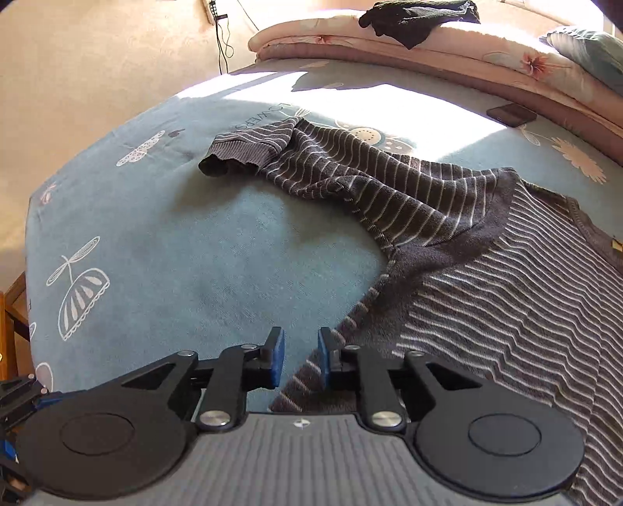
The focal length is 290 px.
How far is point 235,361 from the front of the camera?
86 mm

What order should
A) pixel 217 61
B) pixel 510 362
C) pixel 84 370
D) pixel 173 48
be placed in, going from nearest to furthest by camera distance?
pixel 510 362 → pixel 84 370 → pixel 173 48 → pixel 217 61

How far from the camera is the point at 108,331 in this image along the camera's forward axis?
0.848 feet

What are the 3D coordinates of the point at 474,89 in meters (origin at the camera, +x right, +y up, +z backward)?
(0.452, 0.467, -0.553)

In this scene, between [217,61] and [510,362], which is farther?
[217,61]

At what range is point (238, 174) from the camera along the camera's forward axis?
1.266ft

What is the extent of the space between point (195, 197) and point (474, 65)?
750 millimetres

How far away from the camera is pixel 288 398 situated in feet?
0.606

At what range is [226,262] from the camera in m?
0.290

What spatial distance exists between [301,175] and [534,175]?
1.173 ft

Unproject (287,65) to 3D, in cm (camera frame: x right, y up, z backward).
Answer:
(-4.5, 66.5, -78.3)

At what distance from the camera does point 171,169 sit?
0.434m

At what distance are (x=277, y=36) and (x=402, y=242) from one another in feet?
3.459

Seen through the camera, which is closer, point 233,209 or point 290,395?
point 290,395

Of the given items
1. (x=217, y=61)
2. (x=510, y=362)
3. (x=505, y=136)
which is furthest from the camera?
(x=217, y=61)

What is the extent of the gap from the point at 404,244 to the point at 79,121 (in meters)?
1.488

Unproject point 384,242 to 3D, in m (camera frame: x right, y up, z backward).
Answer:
(0.079, 0.024, -0.267)

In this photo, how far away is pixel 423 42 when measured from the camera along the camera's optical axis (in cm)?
55.3

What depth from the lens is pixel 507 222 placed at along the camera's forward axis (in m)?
0.261

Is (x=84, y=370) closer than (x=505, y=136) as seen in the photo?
Yes

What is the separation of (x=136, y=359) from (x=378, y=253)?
25.3 cm

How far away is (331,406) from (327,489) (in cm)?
15.0

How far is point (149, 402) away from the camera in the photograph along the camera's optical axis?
5.8cm
